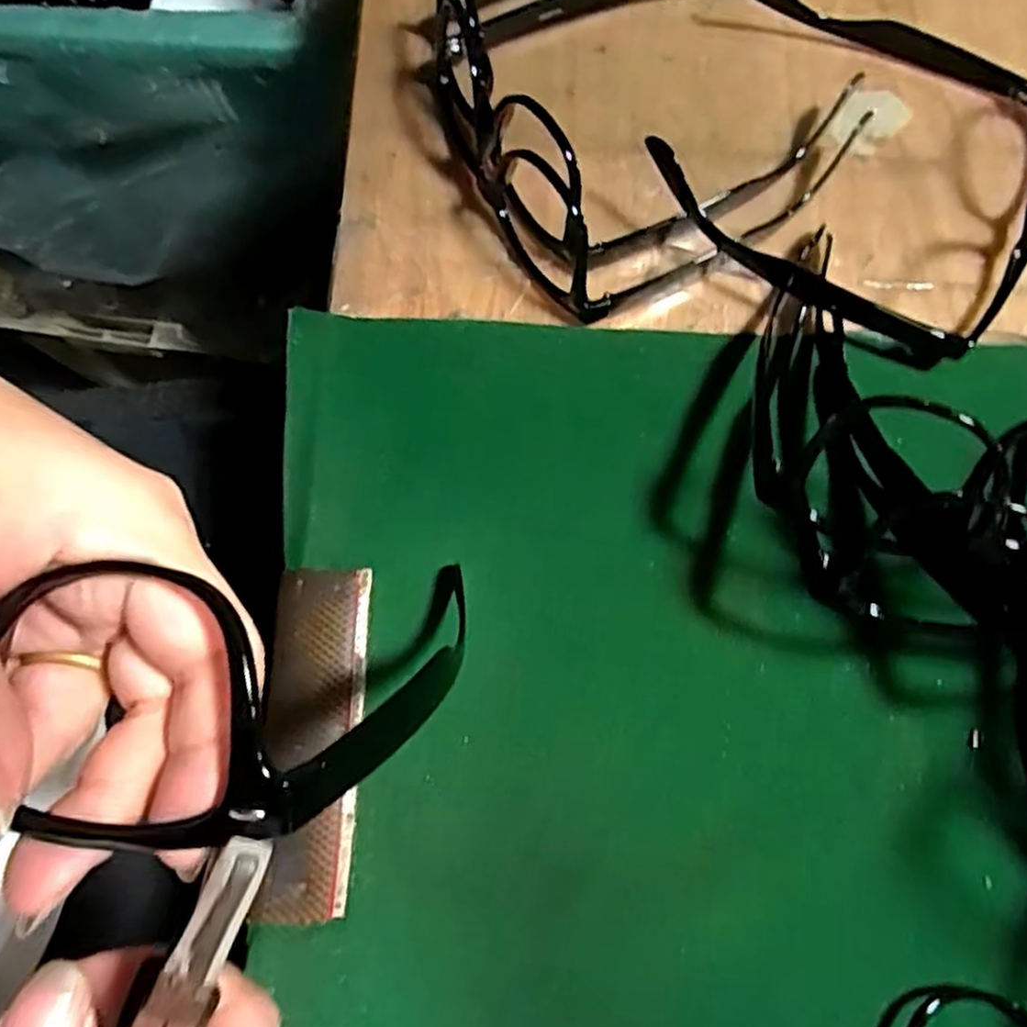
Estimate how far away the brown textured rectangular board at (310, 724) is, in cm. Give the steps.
Edge pixels: (325, 570), (298, 926)
True size ≈ 12.6 cm
Apparent size = √((325 − 298)² + (926 − 570)²) = 357 px
Focal length ≈ 730 px
Distance = focal length × true size / apparent size = 730 × 12.6 / 357 = 25.8 cm
